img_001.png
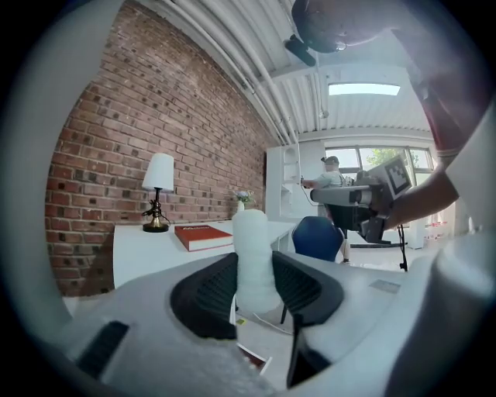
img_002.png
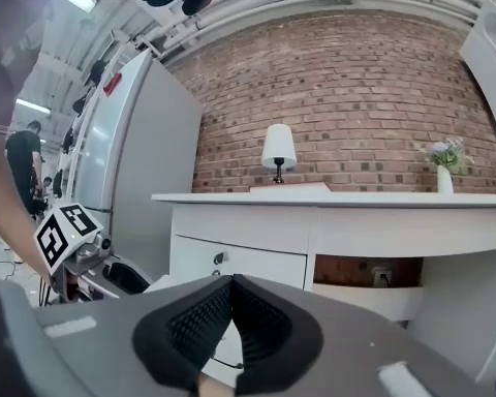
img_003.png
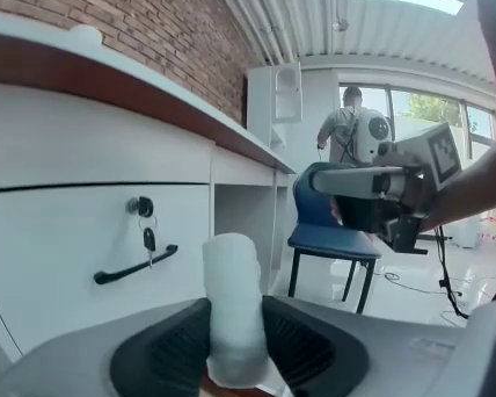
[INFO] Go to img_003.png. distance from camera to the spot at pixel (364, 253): 0.59 meters
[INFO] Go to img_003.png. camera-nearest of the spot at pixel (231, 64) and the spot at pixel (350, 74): The spot at pixel (231, 64)
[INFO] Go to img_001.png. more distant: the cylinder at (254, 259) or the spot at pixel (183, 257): The spot at pixel (183, 257)
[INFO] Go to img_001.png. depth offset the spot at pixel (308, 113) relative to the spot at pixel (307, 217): 0.97 meters
